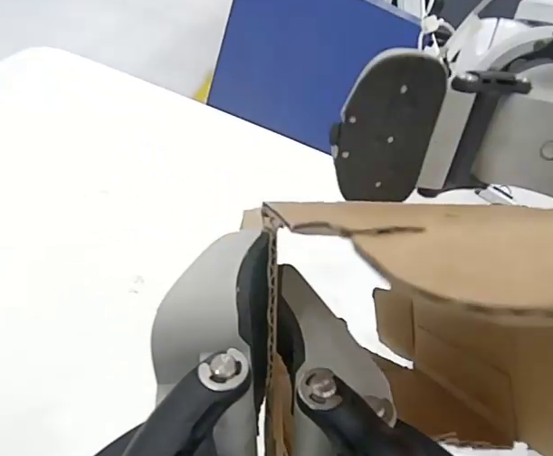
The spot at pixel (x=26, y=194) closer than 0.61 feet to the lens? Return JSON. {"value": false}
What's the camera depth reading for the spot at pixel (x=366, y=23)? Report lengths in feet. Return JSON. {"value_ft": 5}
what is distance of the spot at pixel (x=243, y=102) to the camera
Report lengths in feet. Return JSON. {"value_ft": 5}
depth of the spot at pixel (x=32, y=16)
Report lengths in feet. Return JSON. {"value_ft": 8}
